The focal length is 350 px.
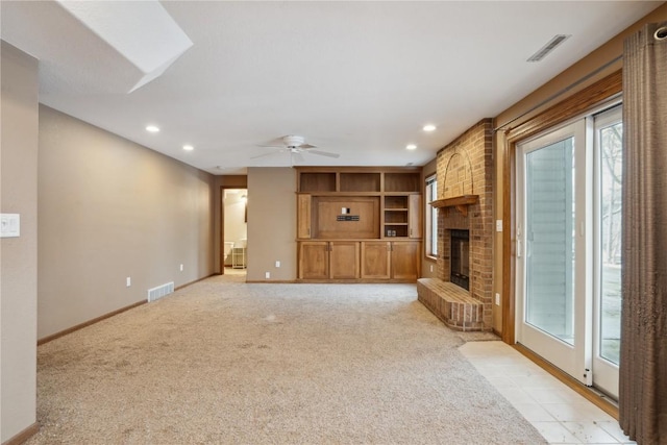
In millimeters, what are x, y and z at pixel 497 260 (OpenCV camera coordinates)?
(1708, 390, 3619)

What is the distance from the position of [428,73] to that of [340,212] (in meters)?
4.90

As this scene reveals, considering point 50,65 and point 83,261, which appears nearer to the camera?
point 50,65

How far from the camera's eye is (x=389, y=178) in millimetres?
7410

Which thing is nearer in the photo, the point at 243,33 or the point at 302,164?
the point at 243,33

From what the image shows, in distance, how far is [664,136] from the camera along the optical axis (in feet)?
5.49

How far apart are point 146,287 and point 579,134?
5536mm

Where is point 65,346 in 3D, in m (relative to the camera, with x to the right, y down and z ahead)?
(-2.55, 1.18, 3.30)

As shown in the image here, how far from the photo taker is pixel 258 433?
6.39 feet

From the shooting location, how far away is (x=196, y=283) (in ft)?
22.2

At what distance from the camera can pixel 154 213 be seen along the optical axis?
5.41m

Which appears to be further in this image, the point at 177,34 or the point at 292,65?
the point at 292,65

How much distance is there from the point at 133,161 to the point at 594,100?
520cm

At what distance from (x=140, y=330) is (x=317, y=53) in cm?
340

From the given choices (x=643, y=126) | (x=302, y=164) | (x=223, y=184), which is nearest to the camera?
(x=643, y=126)

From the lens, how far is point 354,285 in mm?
6797

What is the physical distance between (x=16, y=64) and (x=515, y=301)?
13.5 feet

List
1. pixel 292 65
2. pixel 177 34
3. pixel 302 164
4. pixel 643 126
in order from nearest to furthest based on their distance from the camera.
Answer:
1. pixel 643 126
2. pixel 177 34
3. pixel 292 65
4. pixel 302 164

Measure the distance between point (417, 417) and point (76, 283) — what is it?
380 centimetres

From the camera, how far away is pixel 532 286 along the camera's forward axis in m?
3.21

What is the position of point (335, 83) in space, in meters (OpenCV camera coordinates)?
(0.01, -1.13, 2.82)

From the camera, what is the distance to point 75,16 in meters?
1.60

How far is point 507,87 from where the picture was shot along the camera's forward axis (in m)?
2.92
